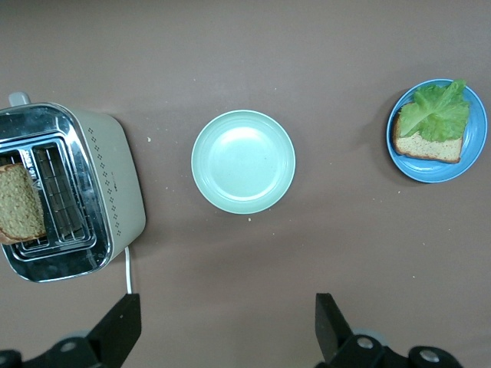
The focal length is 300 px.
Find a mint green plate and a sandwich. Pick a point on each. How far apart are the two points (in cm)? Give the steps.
Mint green plate: at (242, 157), depth: about 58.2 cm
Sandwich: at (428, 126), depth: about 55.4 cm
Difference across the image: about 35.4 cm
Depth difference = 58.2 - 55.4 = 2.8 cm
Total distance = sqrt(difference across the image^2 + depth difference^2) = sqrt(35.4^2 + 2.8^2) = 35.5 cm
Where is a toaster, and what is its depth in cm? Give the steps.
Pixel: (74, 152)
Edges: (70, 109), (75, 276)
Size in the image = sqrt((75 - 70)^2 + (276 - 109)^2) = 167 px
Actual size: about 23.8 cm
Distance = focal length * actual size / size in the image = 300 * 23.8 / 167 = 42.8 cm
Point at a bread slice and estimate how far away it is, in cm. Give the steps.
Pixel: (21, 210)
Edges: (23, 165), (23, 241)
Size in the image = 241 - 165 = 76 px
Actual size: about 10.4 cm
Distance = focal length * actual size / size in the image = 300 * 10.4 / 76 = 41.1 cm
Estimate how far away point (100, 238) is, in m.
0.424
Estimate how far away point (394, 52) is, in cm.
56.7
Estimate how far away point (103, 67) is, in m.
0.557
